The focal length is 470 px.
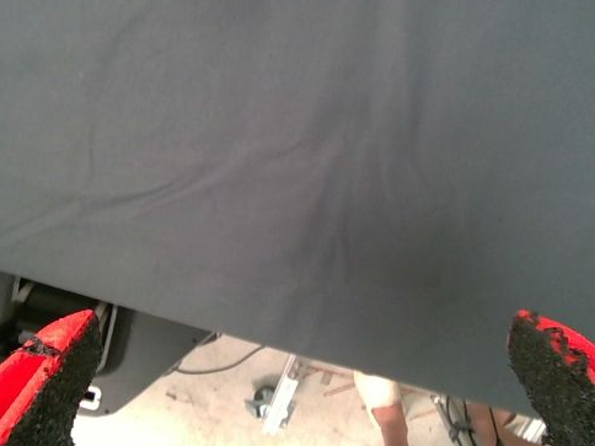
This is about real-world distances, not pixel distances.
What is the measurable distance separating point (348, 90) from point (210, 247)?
132 millimetres

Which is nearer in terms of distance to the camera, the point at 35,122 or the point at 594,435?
the point at 594,435

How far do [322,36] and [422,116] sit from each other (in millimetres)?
77

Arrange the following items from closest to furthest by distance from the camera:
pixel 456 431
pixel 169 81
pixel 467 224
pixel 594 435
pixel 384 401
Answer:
pixel 594 435
pixel 169 81
pixel 467 224
pixel 456 431
pixel 384 401

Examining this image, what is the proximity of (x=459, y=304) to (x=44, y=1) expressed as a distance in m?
0.321

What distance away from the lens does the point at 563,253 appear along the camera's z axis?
0.320 metres

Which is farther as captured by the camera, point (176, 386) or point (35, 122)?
point (176, 386)

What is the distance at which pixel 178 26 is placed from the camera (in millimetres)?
264

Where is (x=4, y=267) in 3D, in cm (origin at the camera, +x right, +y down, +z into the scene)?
(-19.8, 3.0, 30.6)

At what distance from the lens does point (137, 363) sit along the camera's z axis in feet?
3.200

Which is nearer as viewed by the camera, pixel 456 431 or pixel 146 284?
pixel 146 284

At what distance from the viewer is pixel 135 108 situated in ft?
0.913

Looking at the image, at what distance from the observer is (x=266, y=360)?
1.331 meters

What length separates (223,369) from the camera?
4.382 ft

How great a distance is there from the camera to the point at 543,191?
307 millimetres

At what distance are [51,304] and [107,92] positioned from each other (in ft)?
2.375

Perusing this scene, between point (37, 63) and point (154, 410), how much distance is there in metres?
1.306

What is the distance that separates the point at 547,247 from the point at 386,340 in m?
0.123

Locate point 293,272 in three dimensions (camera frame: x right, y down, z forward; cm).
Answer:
(-0.4, 3.2, 31.7)

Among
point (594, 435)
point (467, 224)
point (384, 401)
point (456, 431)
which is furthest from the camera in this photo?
point (384, 401)

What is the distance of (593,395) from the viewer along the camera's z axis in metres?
0.079

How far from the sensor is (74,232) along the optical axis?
11.82 inches

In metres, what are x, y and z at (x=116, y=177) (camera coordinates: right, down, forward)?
(-0.115, -0.029, 0.290)
